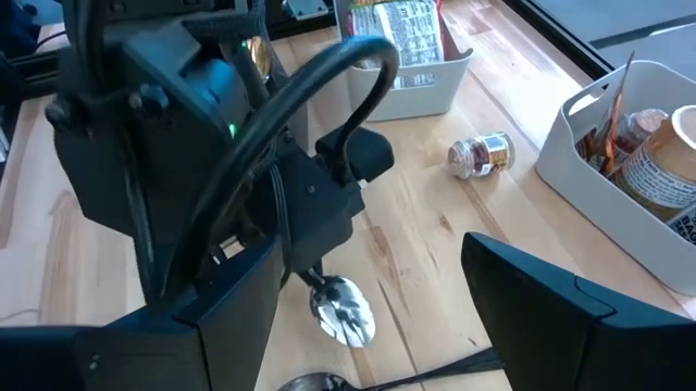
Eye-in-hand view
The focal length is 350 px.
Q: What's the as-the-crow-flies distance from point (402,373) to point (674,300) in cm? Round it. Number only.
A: 24
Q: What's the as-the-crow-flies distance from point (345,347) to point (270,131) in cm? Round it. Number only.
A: 25
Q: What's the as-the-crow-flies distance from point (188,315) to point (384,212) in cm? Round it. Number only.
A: 31
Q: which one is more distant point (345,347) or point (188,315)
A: point (345,347)
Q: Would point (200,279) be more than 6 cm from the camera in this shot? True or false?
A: True.
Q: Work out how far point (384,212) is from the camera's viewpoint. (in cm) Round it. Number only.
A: 36
